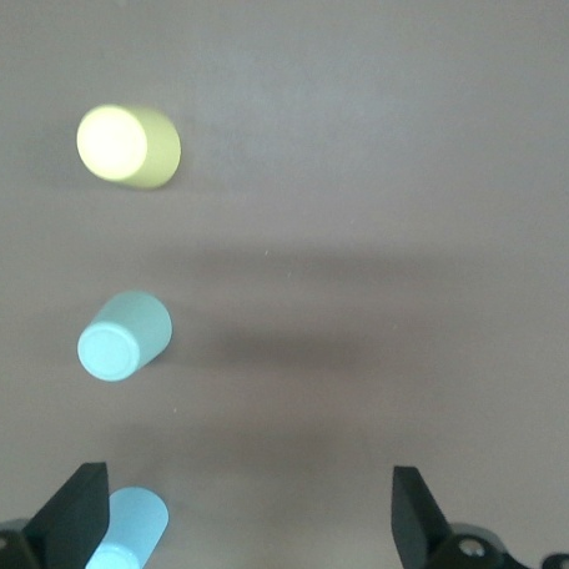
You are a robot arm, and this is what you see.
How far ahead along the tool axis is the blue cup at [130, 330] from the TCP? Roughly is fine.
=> 27 centimetres more.
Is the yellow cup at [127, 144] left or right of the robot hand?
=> I'm going with left.
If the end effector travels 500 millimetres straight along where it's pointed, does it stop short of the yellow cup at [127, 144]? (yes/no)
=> No
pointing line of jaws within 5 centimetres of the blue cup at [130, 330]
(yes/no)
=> No
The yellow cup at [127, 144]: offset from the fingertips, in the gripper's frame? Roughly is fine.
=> It's 11 centimetres left, 16 centimetres up and 24 centimetres forward.
